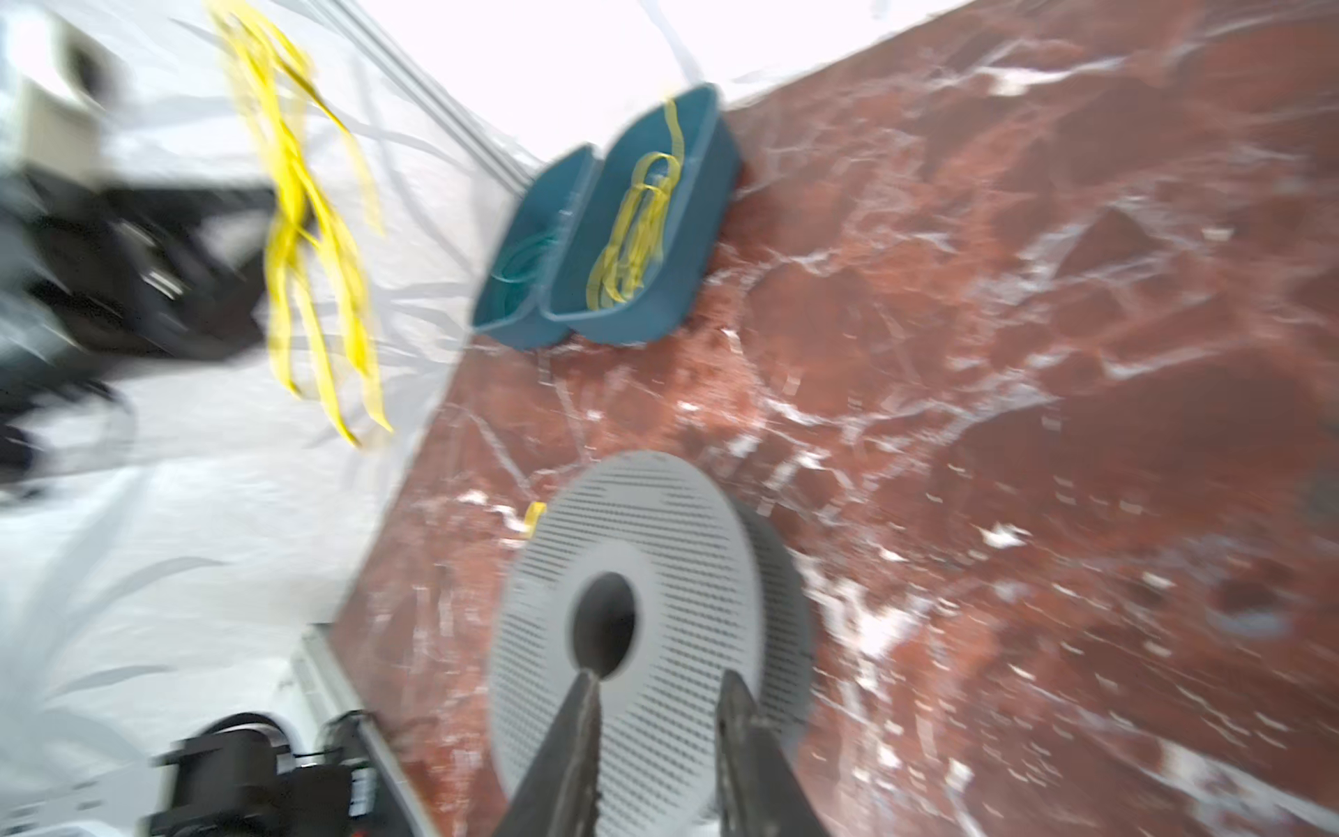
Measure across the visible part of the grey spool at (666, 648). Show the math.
Real span ≈ 20.4 cm
Edges: (495, 628), (812, 666)
Span in the image = √((812 - 495)² + (666 - 628)²) = 319 px
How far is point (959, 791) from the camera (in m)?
0.201
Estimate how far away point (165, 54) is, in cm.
53.7
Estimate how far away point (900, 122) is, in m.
0.366
